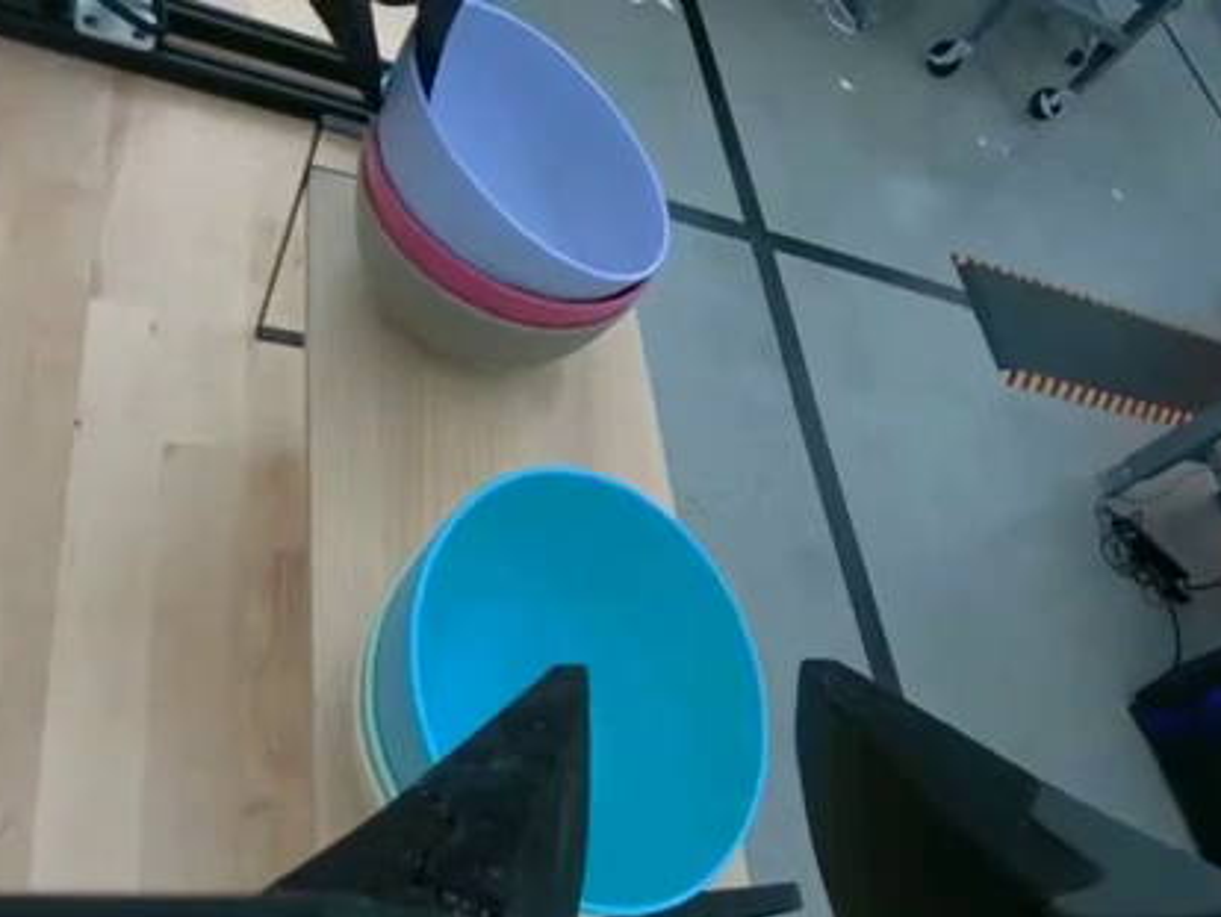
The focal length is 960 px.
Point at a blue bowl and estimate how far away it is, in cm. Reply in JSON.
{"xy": [564, 576], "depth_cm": 36.9}
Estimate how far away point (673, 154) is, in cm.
249.4
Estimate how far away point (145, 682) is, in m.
0.502
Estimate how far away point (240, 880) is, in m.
0.480
